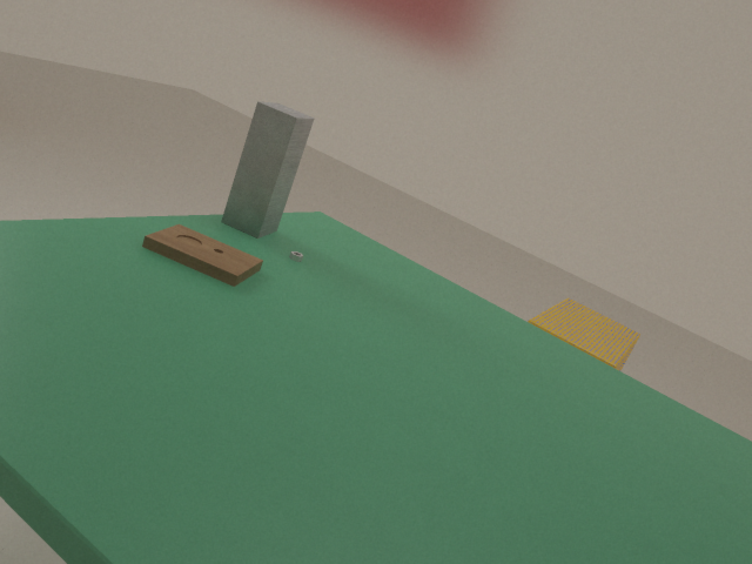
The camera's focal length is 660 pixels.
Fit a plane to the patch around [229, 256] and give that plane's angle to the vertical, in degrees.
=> roughly 90 degrees
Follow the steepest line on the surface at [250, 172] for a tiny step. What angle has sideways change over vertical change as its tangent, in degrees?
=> roughly 0 degrees
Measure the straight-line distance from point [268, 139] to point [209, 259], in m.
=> roughly 0.266 m
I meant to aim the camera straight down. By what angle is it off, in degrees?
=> roughly 72 degrees
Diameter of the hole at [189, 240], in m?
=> roughly 0.037 m
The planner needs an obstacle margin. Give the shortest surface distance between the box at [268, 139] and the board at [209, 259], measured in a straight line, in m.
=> roughly 0.133 m
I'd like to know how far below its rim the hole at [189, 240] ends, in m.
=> roughly 0.003 m
